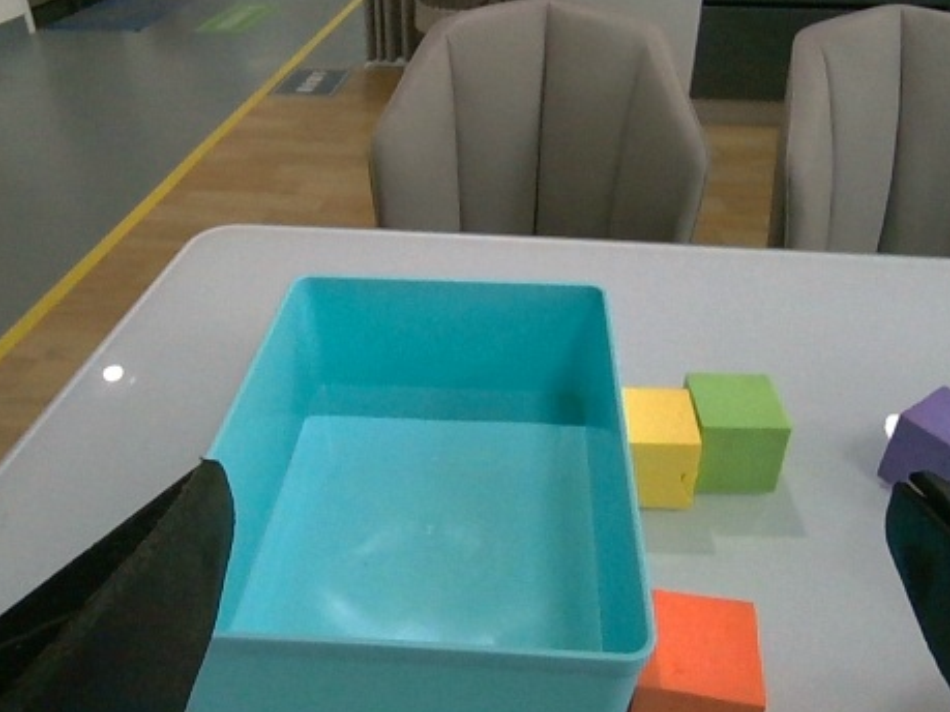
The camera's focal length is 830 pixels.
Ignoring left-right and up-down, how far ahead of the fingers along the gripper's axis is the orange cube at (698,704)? I'd say 0.172 meters.
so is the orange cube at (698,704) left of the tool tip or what no
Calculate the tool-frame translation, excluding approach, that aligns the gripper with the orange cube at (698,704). Move 0.097 meters right and 0.286 meters down.
